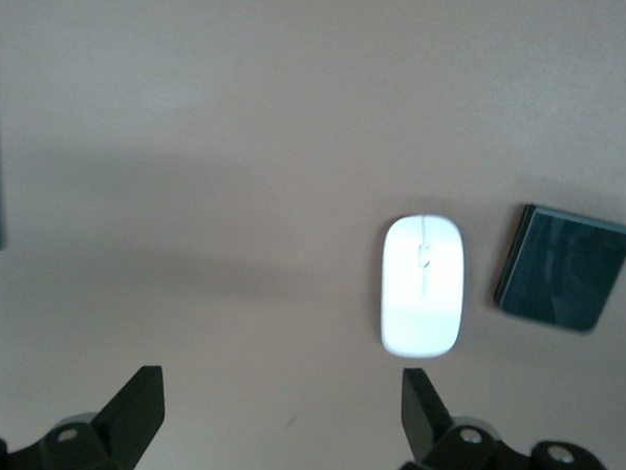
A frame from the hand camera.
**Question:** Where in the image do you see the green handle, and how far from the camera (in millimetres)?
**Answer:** I can't find the green handle in this picture.

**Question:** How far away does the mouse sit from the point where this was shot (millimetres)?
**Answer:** 290 mm.

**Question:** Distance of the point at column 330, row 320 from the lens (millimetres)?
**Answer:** 331 mm.

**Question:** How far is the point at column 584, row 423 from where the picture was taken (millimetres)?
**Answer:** 324 mm.

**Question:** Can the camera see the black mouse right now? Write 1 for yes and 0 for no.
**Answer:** 0

